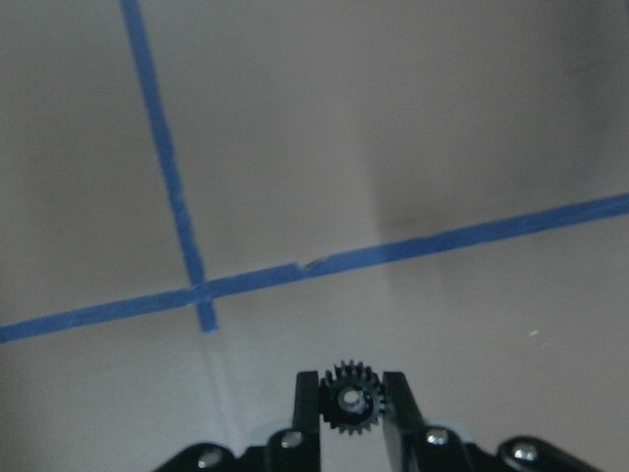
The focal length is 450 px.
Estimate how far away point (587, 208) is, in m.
0.222
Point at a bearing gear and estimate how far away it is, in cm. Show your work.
Position in the image: (352, 393)
Edges: (351, 361), (351, 433)
Apparent size = 433 - 361 = 72 px
Actual size ≈ 2.3 cm
Depth = focal length × actual size / apparent size = 450 × 2.3 / 72 = 14.4 cm
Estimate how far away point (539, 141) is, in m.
0.222
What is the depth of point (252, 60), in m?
0.232
